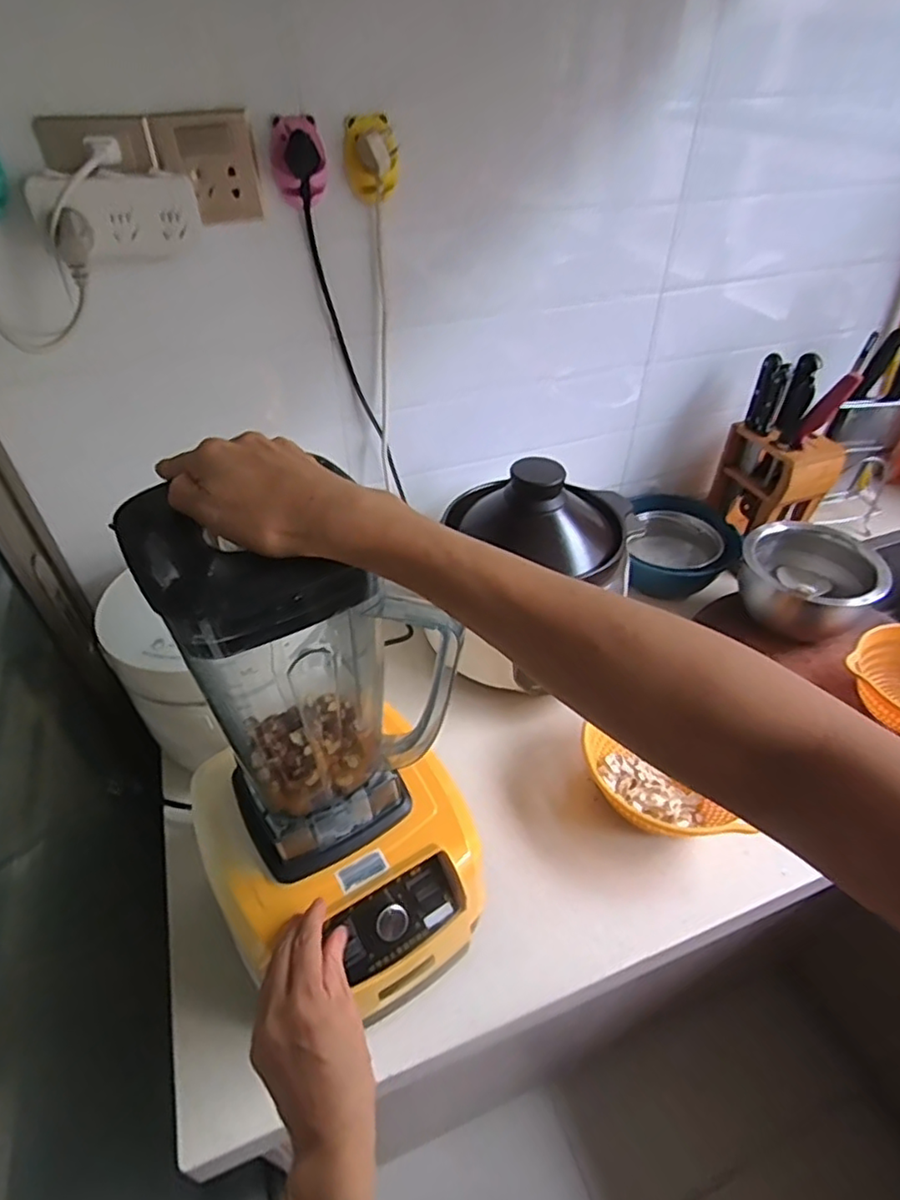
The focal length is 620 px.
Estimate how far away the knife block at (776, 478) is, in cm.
99.1
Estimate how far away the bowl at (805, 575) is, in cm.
86.6
